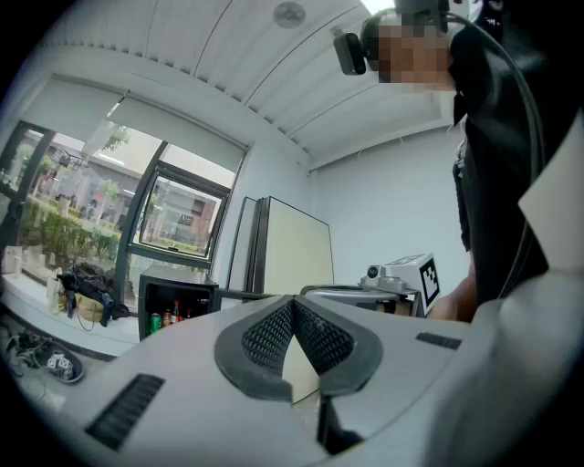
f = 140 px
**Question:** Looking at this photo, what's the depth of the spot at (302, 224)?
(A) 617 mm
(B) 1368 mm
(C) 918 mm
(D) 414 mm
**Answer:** B

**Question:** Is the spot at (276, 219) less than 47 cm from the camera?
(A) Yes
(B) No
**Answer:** B

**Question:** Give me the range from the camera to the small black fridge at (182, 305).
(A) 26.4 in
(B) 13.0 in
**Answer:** A

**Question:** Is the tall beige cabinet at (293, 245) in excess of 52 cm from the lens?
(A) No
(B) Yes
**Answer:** B

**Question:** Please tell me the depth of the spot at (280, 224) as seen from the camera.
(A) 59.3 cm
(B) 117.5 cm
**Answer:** B

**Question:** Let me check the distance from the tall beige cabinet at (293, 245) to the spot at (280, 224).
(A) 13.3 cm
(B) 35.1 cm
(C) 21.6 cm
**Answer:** C

